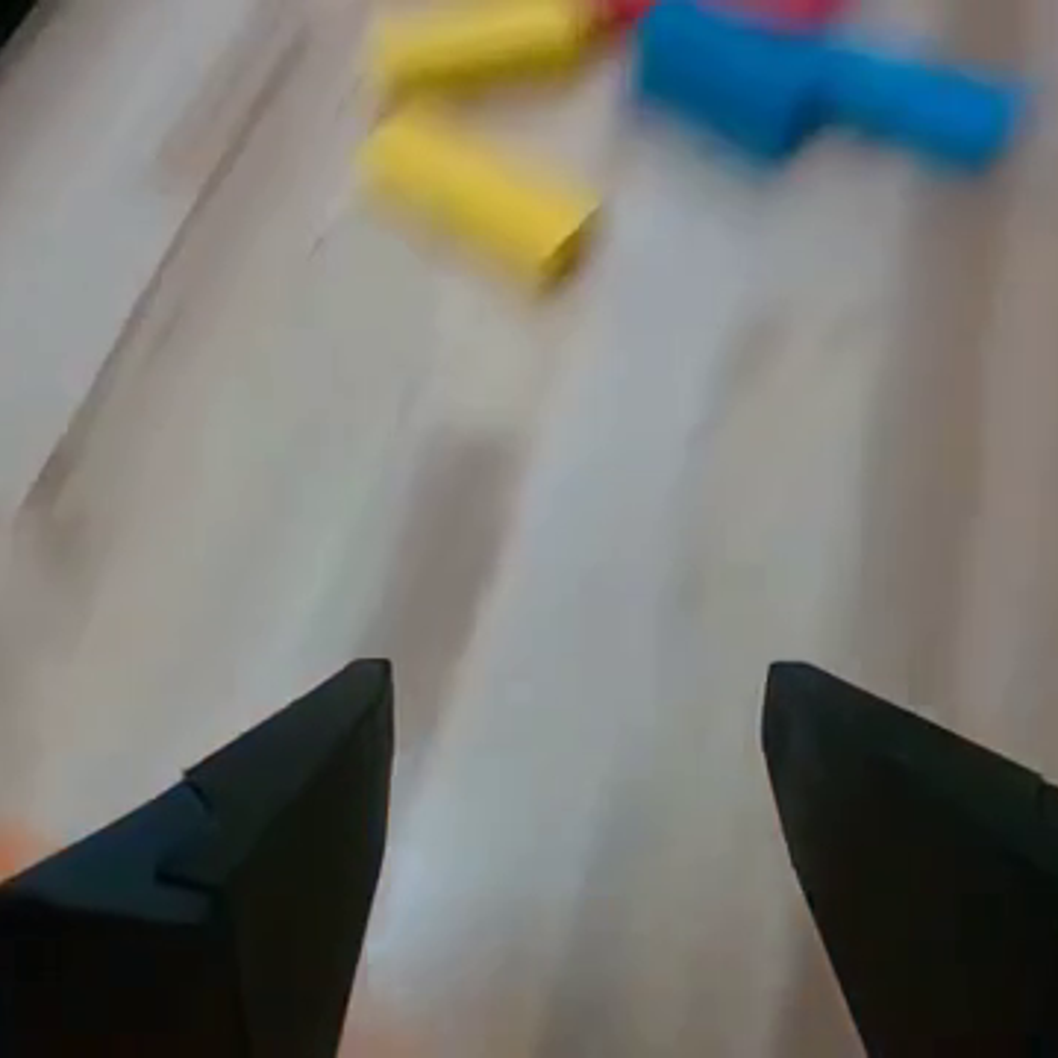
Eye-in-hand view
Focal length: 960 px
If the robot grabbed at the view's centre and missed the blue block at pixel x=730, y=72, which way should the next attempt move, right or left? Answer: right
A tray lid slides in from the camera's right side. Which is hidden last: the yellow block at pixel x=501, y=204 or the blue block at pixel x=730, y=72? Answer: the yellow block
